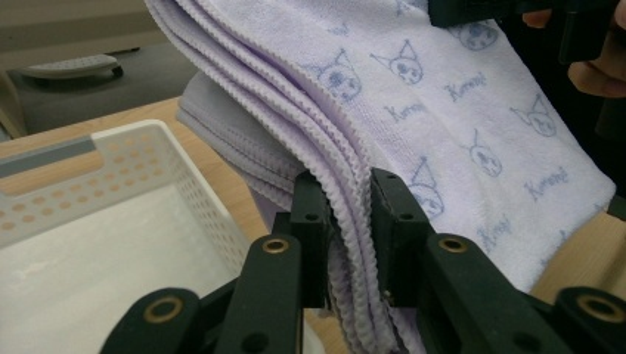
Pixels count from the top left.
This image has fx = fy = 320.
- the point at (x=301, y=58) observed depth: 11 centimeters.
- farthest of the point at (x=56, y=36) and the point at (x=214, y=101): The point at (x=56, y=36).
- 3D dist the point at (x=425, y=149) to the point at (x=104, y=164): 32 centimeters.
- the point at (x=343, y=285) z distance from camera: 9 centimeters.
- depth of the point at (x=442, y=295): 6 centimeters.
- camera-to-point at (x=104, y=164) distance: 32 centimeters.
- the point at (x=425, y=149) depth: 12 centimeters.
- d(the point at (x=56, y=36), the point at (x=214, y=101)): 142 centimeters.
